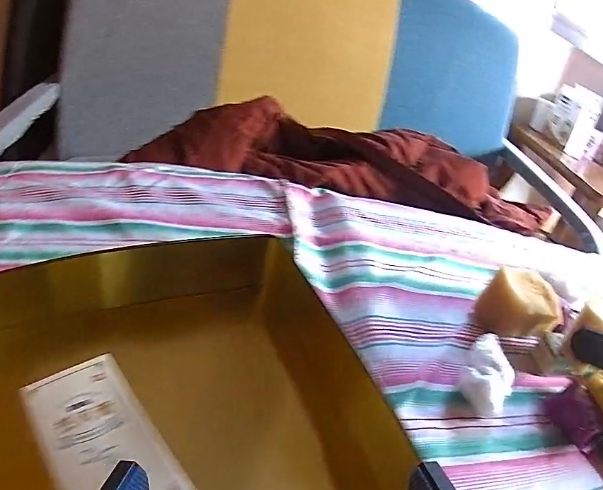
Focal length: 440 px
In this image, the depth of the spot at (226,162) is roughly 59.4 cm.
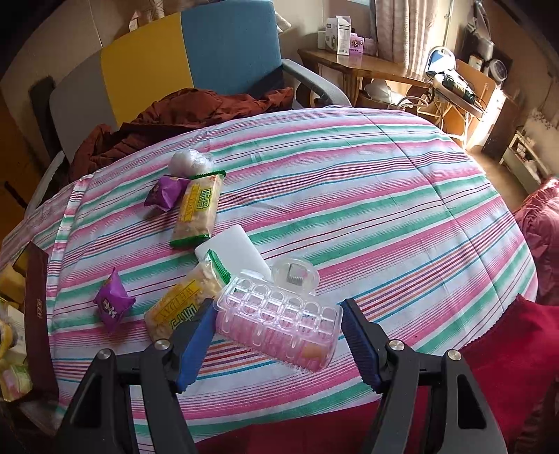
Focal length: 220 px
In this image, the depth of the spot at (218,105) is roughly 45.1 cm.
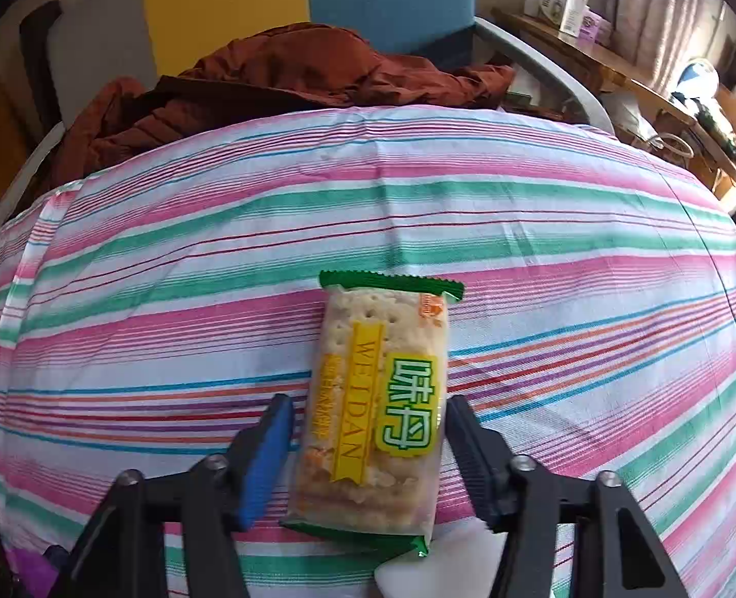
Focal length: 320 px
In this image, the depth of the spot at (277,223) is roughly 16.3 cm.
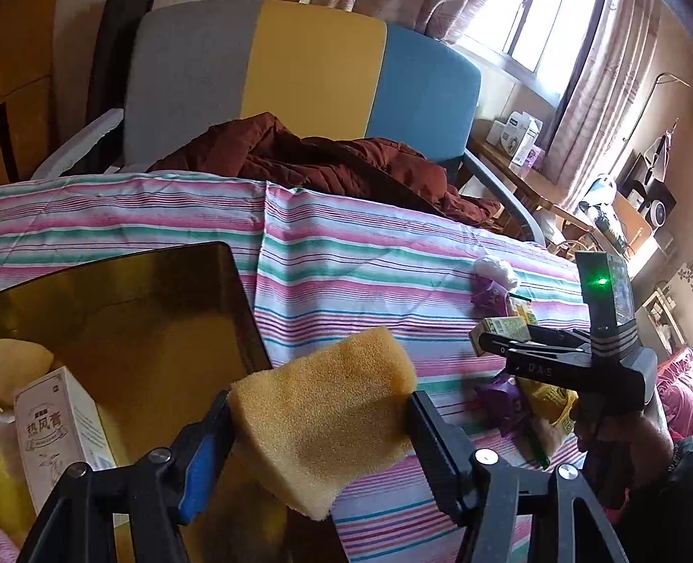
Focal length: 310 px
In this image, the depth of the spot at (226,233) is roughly 31.5 cm.
